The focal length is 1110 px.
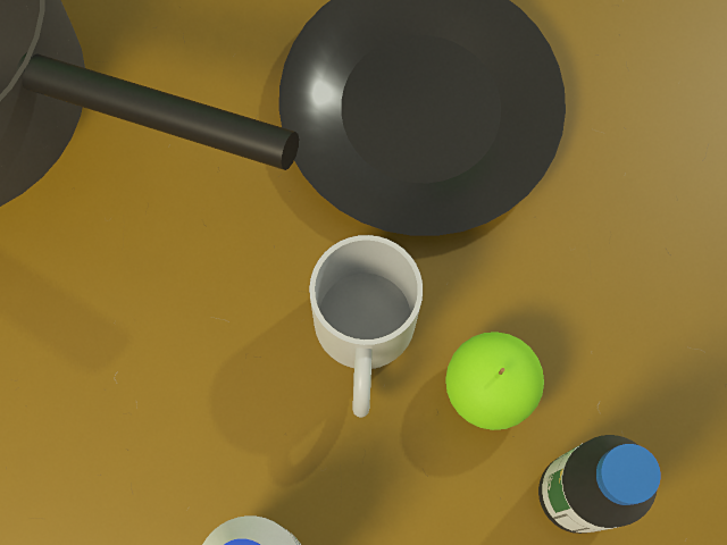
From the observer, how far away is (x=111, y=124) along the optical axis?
2.473 feet

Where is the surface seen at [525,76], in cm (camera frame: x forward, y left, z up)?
(75.4, -11.0, 13.4)

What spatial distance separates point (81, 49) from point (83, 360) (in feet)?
0.71

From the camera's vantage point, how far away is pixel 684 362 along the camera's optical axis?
0.71m

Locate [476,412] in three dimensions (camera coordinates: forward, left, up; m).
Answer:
(0.661, -0.068, -0.084)

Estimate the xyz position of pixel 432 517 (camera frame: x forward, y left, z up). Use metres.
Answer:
(0.687, -0.043, -0.152)

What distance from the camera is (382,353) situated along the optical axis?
669 mm

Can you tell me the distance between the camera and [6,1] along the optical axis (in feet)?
2.54

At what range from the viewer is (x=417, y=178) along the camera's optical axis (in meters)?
0.74

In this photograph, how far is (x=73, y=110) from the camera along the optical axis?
2.420 ft

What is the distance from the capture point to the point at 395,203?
728 mm

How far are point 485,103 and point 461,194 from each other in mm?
71

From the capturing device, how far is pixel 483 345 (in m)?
0.67

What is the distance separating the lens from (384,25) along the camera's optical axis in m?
0.77

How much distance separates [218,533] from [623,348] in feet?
0.96

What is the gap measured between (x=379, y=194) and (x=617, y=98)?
0.594 ft
